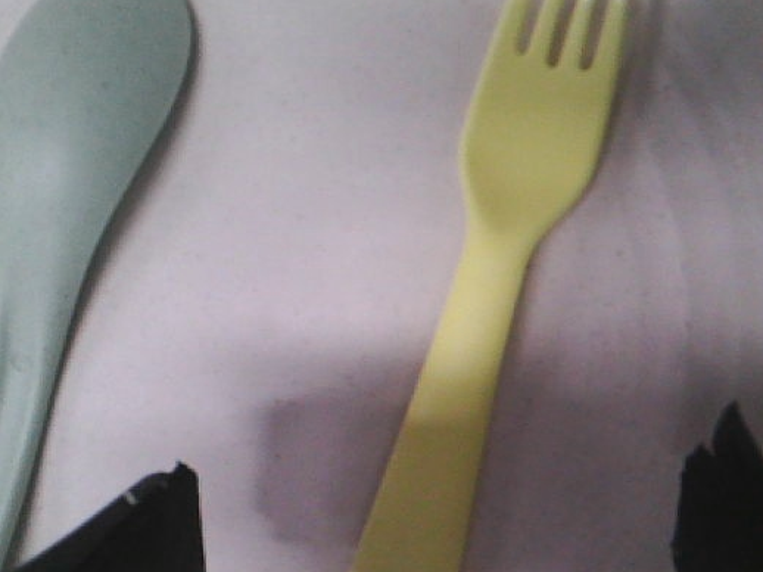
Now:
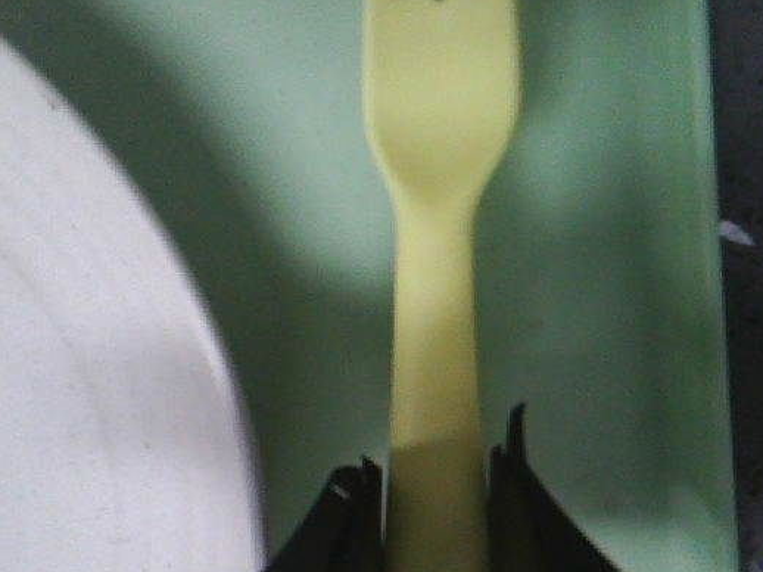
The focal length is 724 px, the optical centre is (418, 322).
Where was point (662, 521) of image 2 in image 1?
out of view
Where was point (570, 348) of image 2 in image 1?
out of view
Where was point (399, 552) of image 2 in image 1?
moved
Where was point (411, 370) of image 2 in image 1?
moved
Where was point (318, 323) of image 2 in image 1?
out of view
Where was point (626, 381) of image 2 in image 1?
out of view
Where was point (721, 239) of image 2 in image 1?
out of view
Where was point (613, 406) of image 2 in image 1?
out of view
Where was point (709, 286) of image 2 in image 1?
out of view
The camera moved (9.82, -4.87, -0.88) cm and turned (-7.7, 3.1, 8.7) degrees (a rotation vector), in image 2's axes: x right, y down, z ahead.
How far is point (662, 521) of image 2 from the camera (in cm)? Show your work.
In image 1: out of view, so can't triangulate
Estimated depth ≈ 14.5 cm
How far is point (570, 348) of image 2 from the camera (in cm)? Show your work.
In image 1: out of view, so can't triangulate
Estimated depth ≈ 14.1 cm
